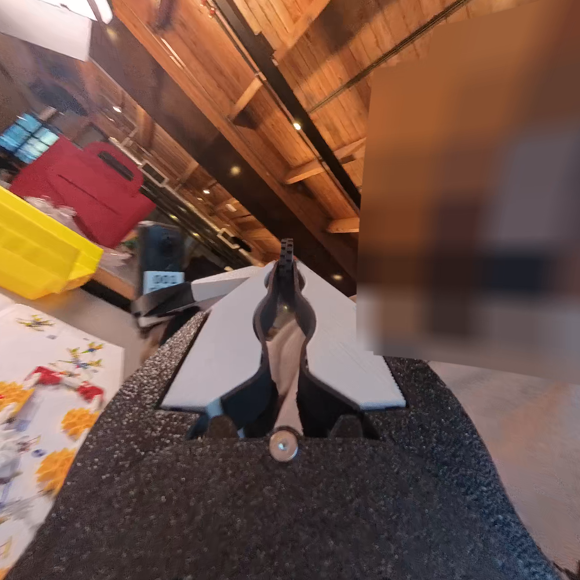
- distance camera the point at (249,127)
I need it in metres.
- 3.898m.
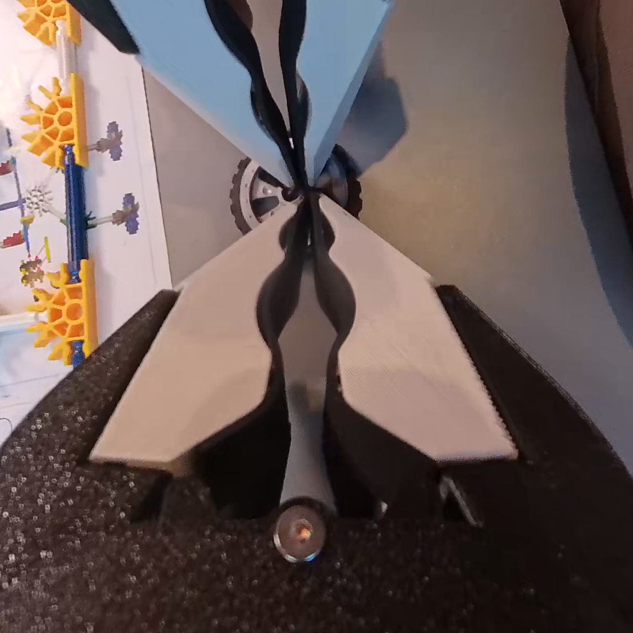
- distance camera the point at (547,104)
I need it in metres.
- 0.142m.
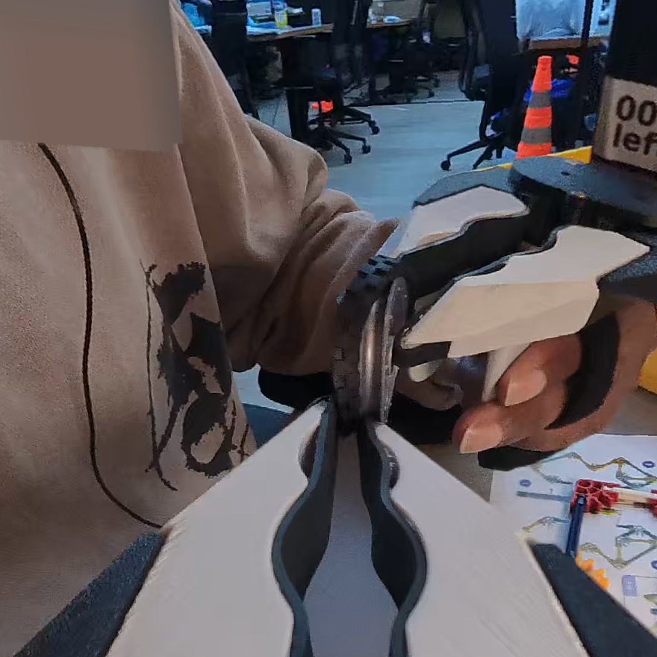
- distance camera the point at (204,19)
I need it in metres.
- 3.879m.
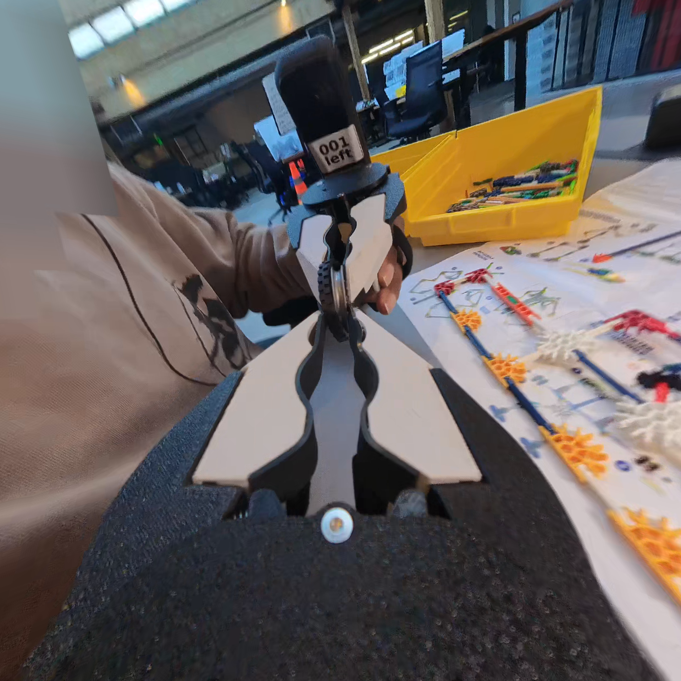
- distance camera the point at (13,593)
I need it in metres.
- 0.131m.
